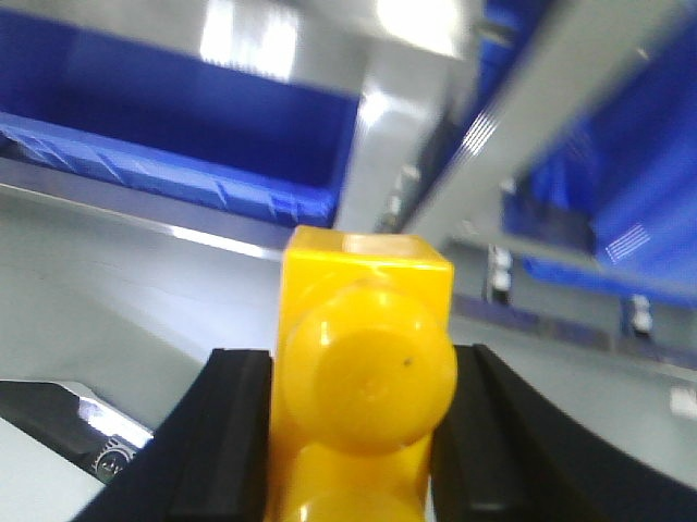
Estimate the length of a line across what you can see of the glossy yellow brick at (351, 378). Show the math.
Actual span ≈ 3.0 cm
Edge pixels: (272, 373), (455, 386)
Span in pixels = sqrt((455 - 272)^2 + (386 - 373)^2) = 183 px
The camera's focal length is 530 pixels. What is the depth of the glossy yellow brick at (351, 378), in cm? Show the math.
Depth = focal length * actual span / span in pixels = 530 * 3.0 / 183 = 8.7 cm
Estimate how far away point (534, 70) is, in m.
0.228
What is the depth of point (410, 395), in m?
0.086
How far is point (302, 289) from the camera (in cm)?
9.1
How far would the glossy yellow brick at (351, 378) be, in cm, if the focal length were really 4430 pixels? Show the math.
Depth = focal length * actual span / span in pixels = 4430 * 3.0 / 183 = 72.6 cm
